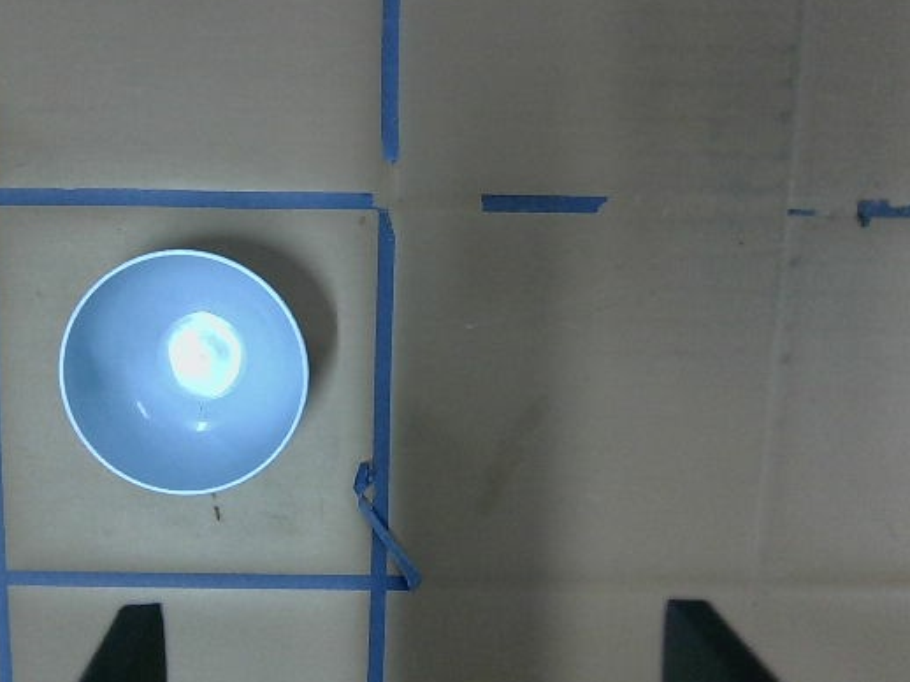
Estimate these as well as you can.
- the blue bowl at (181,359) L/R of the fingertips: left
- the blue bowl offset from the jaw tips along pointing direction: 33.6 centimeters
